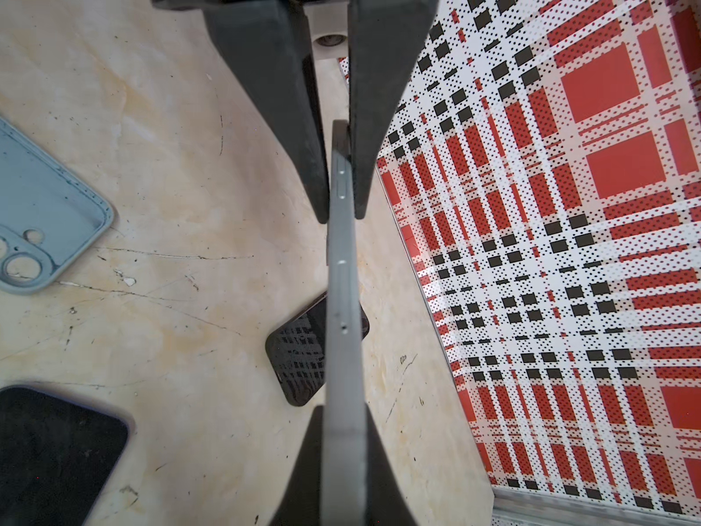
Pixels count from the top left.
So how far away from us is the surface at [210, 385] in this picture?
It's 232 mm away.

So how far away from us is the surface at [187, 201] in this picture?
It's 252 mm away.

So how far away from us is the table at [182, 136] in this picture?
It's 263 mm away.

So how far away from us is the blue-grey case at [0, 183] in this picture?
It's 163 mm away.

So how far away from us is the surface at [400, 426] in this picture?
It's 426 mm away.

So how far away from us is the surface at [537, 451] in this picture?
It's 619 mm away.

